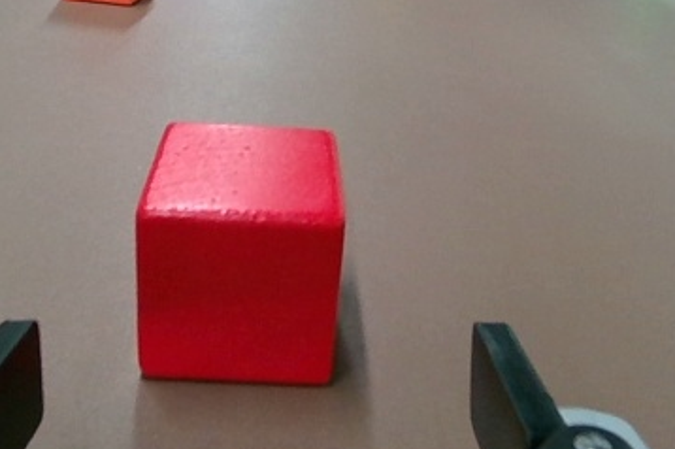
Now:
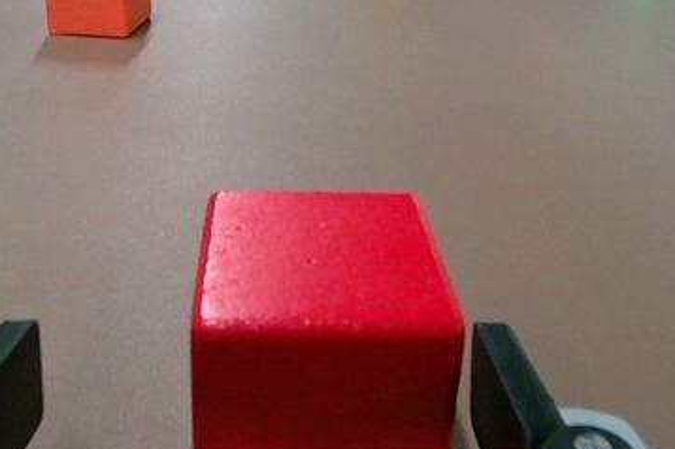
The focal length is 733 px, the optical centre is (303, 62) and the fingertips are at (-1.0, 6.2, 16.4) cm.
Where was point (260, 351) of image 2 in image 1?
[187, 234]
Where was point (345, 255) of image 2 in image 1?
[265, 170]
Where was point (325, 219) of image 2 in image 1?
[255, 145]
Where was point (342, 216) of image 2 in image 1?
[269, 143]
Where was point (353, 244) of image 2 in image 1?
[272, 162]
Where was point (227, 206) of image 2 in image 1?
[180, 133]
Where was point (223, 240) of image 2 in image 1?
[172, 156]
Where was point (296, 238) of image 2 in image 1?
[230, 157]
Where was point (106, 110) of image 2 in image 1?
[105, 67]
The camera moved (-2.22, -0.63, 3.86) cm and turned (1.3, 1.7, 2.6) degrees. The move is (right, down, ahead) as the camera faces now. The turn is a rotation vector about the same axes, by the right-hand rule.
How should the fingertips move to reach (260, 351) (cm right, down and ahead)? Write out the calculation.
Match in image 1: (187, 234)
Lens distortion: small
Without the rotation = (187, 234) rotated by (-1.3, -1.7, -2.6) degrees = (172, 258)
Shift in y = 258 − 351 = -93 px
Pixels from centre = 258 − 62 = 196 px
Depth = (focal length × move down − pixels from centre × move ahead) / shift = (733 × (-0.63) − 196 × 3.86) / (-93) = (-461.79 − 756.56) / (-93) = -1218.35 / (-93) = 13.1 cm
Right of the camera = (x − centre x) × depth / focal length = (260 − 303) × 13.1 / 733 = -0.8 cm
Down from the camera = (y − centre y) × depth / focal length = (351 − 62) × 13.1 / 733 = 5.2 cm
From the fingertips = (right, down, depth) − fingertips = (-0.8, 5.2, 13.1) − (-1.0, 6.2, 16.4) = (0.2, -1.0, -3.3) cm
Between the fingers? maybe
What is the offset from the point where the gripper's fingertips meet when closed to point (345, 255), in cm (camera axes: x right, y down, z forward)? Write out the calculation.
Match in image 1: (265, 170)
Lens distortion: small
Without the rotation = (265, 170) rotated by (-1.3, -1.7, -2.6) degrees = (248, 189)
Shift in x = 248 − 345 = -97 px
Pixels from centre = 248 − 303 = -55 px
Depth = (focal length × move right − pixels from centre × move ahead) / shift = (733 × (-2.22) − (-55) × 3.86) / (-97) = (-1627.26 − (-212.3)) / (-97) = -1414.96 / (-97) = 14.6 cm
Right of the camera = (x − centre x) × depth / focal length = (345 − 303) × 14.6 / 733 = 0.8 cm
Down from the camera = (y − centre y) × depth / focal length = (255 − 62) × 14.6 / 733 = 3.8 cm
From the fingertips = (right, down, depth) − fingertips = (0.8, 3.8, 14.6) − (-1.0, 6.2, 16.4) = (1.8, -2.4, -1.8) cm
Between the fingers? no
